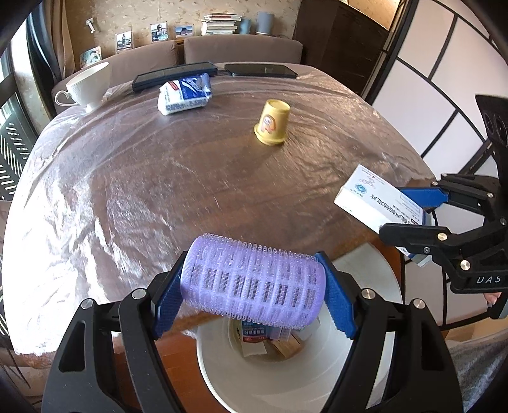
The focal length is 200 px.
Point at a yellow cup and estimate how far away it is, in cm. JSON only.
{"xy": [270, 129], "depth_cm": 18.3}
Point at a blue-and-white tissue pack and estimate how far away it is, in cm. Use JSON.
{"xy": [191, 92], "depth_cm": 20.6}
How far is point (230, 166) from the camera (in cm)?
17.5
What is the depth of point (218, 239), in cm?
9.6
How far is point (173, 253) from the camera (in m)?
0.127
